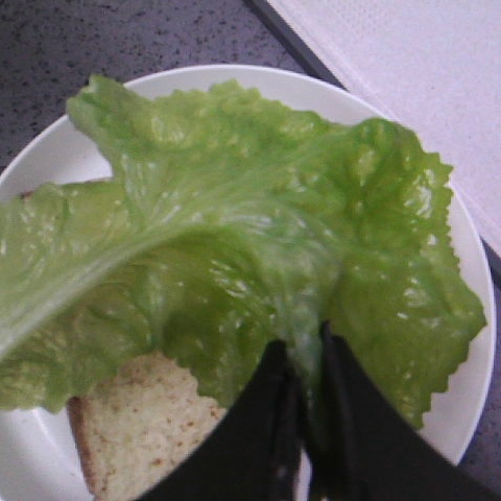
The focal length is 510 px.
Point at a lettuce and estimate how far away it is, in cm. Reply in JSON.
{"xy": [252, 219], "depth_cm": 12.6}
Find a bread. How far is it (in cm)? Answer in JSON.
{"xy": [145, 418], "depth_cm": 16.2}
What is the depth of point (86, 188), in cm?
13.8
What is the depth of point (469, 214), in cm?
20.8
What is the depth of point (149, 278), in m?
0.135
